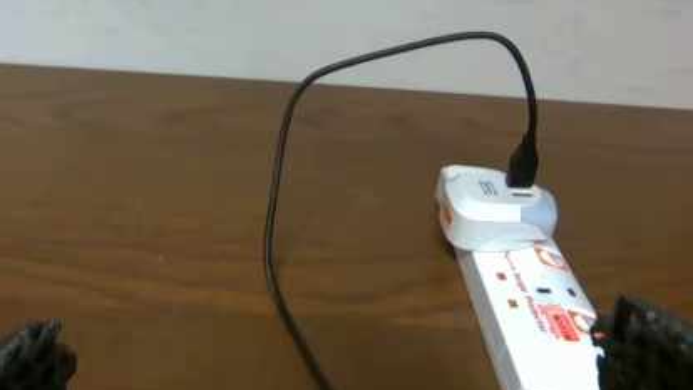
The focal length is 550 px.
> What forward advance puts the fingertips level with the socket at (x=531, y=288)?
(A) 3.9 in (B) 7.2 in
(B) 7.2 in
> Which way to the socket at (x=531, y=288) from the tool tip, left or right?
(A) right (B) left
(A) right
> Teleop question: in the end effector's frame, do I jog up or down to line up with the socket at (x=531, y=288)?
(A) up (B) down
(B) down
